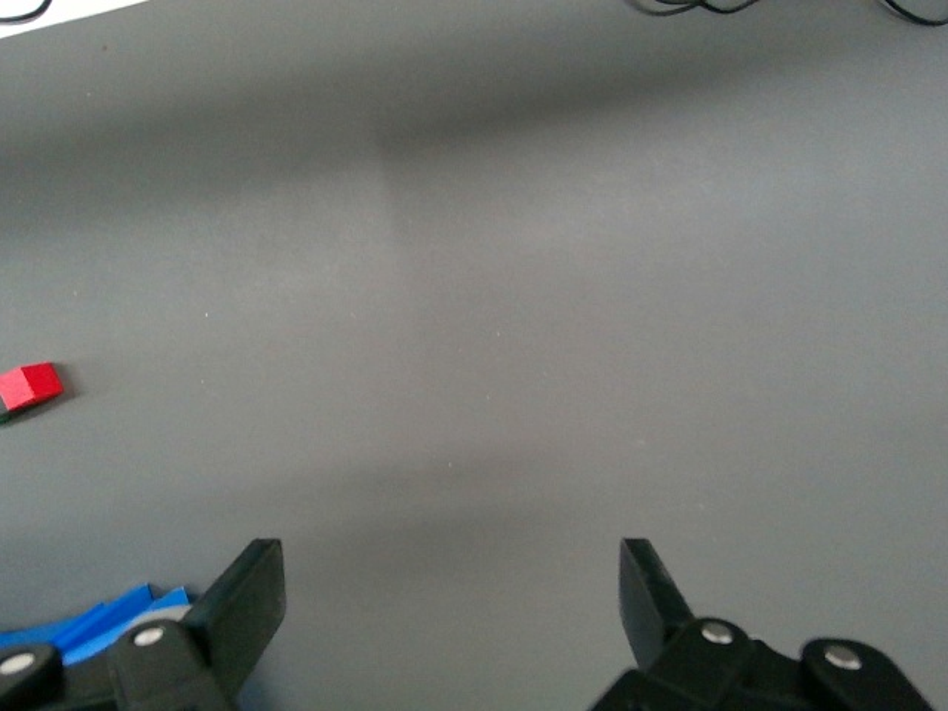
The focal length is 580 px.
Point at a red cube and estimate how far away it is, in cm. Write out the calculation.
Location: (30, 388)
Endpoints: (18, 368), (34, 406)
Span in the image = √((34 − 18)² + (406 − 368)²) = 41 px
Real span ≈ 4.2 cm
Depth = focal length × real span ÷ span in the image = 580 × 4.2 ÷ 41 = 59.4 cm
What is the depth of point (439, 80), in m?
0.537
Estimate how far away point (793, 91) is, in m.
0.510
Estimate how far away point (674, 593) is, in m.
0.121
